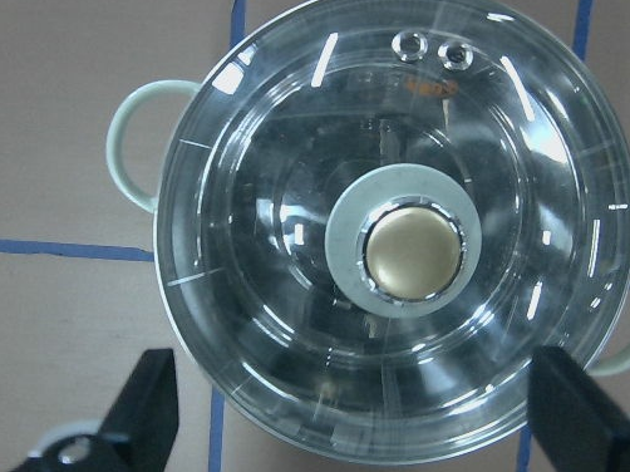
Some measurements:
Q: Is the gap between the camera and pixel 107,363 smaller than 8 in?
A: no
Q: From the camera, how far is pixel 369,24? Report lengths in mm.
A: about 243 mm
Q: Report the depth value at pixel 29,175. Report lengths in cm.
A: about 37.6 cm
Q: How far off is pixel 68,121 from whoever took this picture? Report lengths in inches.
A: about 14.6 in
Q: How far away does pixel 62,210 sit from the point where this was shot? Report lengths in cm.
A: about 38.1 cm
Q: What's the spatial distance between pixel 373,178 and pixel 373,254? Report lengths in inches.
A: about 1.2 in
